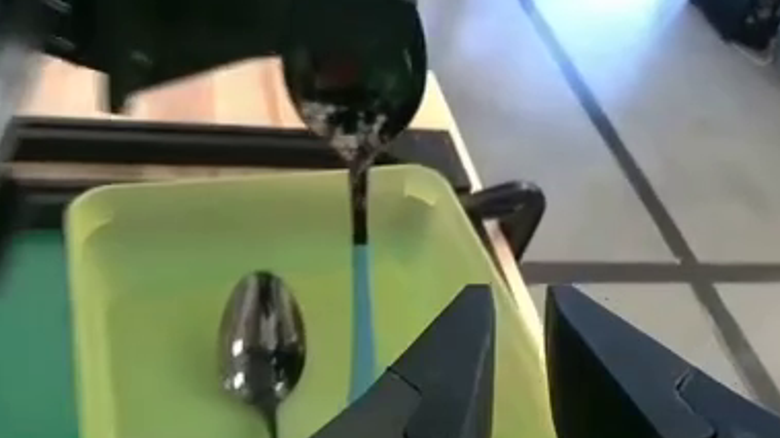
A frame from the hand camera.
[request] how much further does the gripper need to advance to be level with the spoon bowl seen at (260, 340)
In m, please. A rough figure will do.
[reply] 0.18
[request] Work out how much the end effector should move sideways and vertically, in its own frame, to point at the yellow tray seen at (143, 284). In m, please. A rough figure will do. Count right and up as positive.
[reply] -0.18, -0.11
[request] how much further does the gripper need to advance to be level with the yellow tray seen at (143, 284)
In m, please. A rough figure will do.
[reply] 0.22
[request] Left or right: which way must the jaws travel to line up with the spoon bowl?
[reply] left
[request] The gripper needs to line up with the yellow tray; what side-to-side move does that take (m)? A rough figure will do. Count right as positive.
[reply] -0.18
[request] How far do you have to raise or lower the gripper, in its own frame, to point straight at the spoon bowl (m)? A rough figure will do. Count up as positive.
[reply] -0.12
